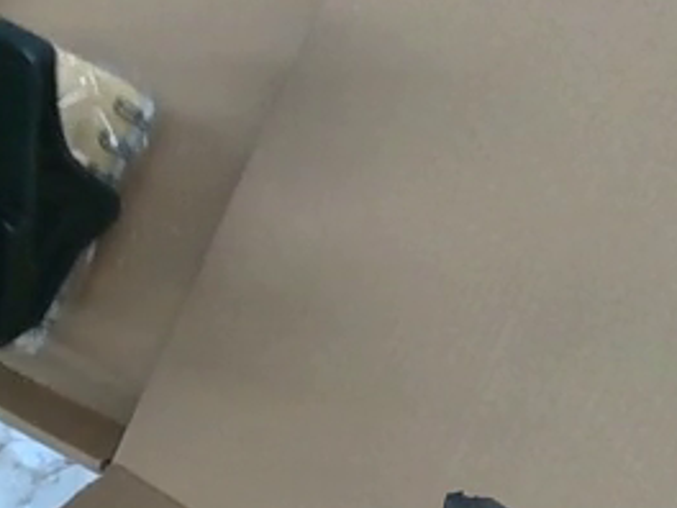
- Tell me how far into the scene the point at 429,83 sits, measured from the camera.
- about 32.4 cm
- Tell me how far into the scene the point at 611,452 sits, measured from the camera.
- about 28.0 cm
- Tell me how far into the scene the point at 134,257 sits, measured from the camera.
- about 41.3 cm
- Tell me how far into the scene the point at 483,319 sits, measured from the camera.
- about 30.2 cm
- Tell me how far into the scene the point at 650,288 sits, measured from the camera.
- about 28.7 cm
